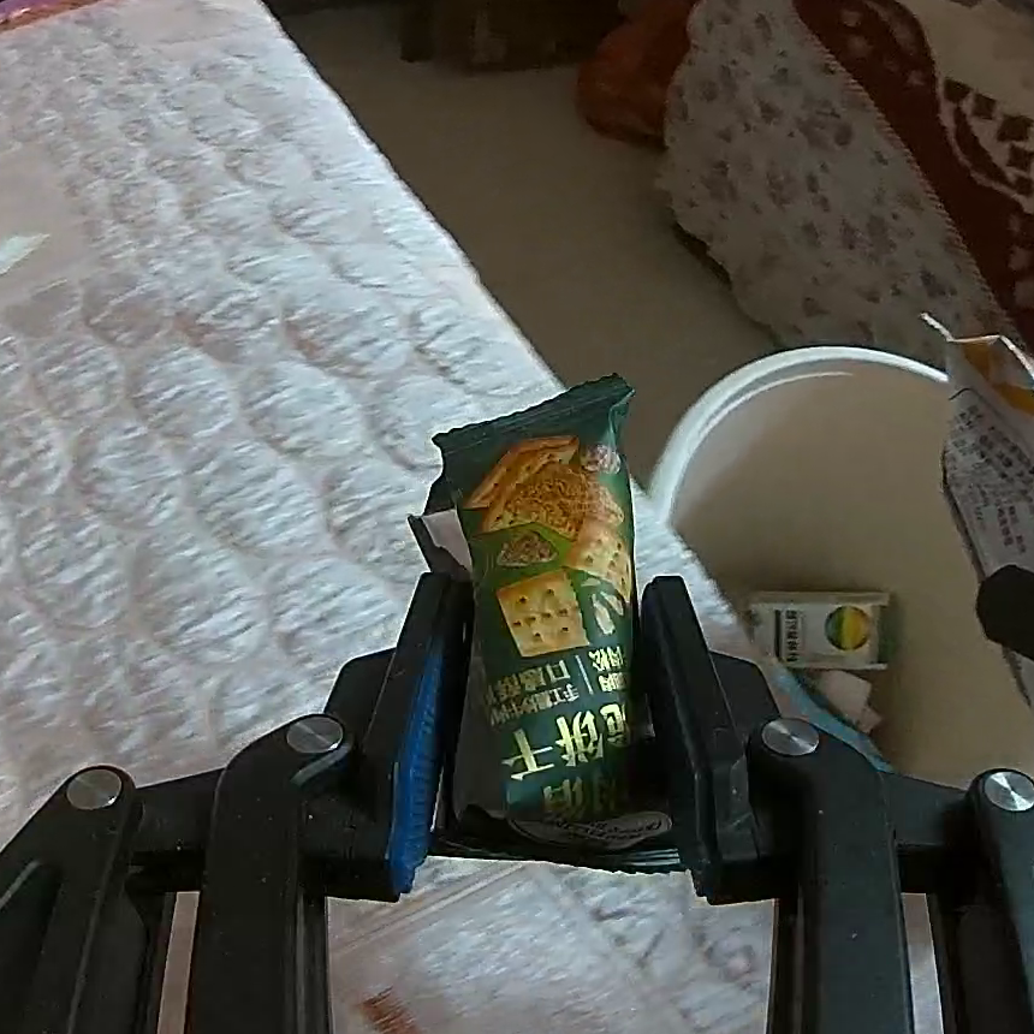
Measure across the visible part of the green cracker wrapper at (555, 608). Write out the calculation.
Actual span ~ 2.1 cm
Endpoints: (474, 611), (633, 606)
Span in pixels = sqrt((633 - 474)**2 + (611 - 606)**2) = 159 px
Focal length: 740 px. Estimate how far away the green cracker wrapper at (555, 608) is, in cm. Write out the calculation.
Distance = focal length * actual span / span in pixels = 740 * 2.1 / 159 = 9.8 cm
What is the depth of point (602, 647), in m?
0.091
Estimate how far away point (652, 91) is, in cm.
108.9
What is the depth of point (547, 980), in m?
0.127
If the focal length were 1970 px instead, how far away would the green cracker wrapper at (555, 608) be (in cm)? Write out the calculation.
Distance = focal length * actual span / span in pixels = 1970 * 2.1 / 159 = 26.0 cm
